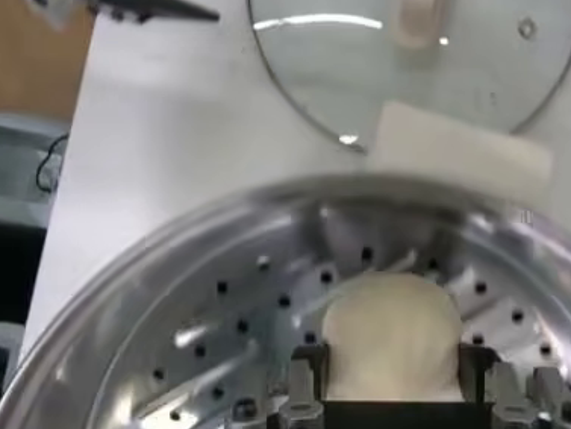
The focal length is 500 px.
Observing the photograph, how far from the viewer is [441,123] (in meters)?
0.217

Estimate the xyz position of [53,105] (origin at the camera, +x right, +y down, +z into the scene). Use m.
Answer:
(-0.536, -0.254, 1.298)

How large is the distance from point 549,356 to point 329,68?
288 mm

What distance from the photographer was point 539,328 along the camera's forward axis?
232 mm

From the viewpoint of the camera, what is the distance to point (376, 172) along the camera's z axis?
20.8 cm

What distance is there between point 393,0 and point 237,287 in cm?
29.8

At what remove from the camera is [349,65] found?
1.383 ft

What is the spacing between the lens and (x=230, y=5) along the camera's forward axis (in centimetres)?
44.3

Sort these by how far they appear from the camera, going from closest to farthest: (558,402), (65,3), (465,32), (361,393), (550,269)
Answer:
(558,402) < (550,269) < (361,393) < (65,3) < (465,32)

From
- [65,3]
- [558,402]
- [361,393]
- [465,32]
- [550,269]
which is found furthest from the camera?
[465,32]

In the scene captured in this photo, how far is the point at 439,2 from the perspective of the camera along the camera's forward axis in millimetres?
383

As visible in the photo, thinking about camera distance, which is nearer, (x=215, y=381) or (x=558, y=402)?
(x=558, y=402)

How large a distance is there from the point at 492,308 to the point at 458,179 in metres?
0.077

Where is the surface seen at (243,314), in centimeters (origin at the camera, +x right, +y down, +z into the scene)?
(-2.0, 5.0, 25.5)

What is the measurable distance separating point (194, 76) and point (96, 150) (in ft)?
0.330

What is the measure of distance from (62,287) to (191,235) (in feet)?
0.880

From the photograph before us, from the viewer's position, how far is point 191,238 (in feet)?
0.691

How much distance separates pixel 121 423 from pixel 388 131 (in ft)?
0.614

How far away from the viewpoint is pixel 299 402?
15.3 cm

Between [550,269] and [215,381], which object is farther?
[215,381]

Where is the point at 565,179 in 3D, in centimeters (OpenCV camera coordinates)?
(23.3, -3.0, 38.9)

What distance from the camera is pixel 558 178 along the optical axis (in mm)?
390

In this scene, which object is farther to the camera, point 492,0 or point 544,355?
point 492,0
